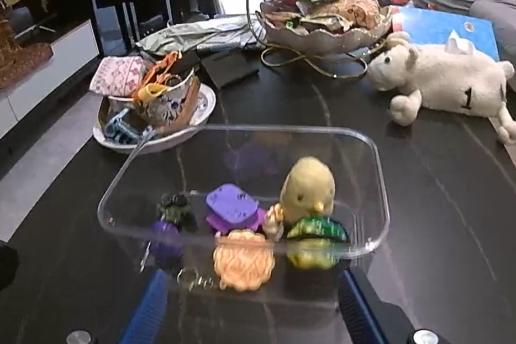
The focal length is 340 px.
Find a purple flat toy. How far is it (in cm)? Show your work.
Position in the image: (232, 207)
Opposite edges: (209, 210), (259, 205)
Size in pixels = √((259 - 209)² + (210 - 205)²) = 50 px
True size ≈ 5.2 cm
Depth = focal length · true size / size in pixels = 340 · 5.2 / 50 = 35.4 cm
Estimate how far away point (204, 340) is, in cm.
27.0
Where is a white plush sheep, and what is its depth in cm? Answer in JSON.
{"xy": [445, 83], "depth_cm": 47.8}
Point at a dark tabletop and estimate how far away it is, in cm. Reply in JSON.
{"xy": [456, 240], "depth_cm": 32.0}
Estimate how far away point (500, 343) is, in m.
0.224
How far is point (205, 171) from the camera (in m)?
0.385
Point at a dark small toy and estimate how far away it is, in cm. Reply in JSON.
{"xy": [174, 207], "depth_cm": 36.8}
